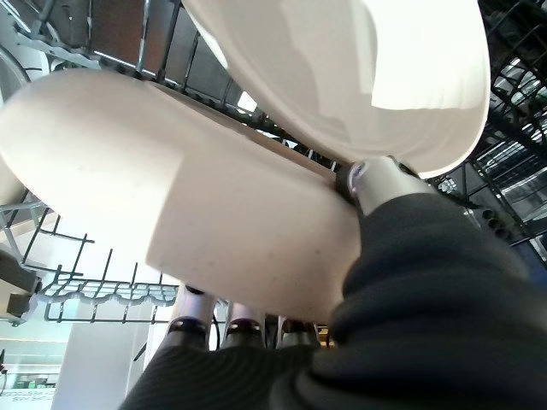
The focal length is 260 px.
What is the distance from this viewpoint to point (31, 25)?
0.562 feet

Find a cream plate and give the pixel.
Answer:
(170, 188)
